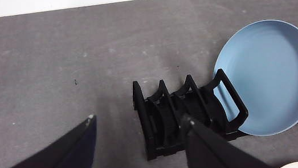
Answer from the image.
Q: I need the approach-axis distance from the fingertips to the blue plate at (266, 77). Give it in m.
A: 0.321 m.
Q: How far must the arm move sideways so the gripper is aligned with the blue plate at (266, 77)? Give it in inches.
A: Right 9.0 in.
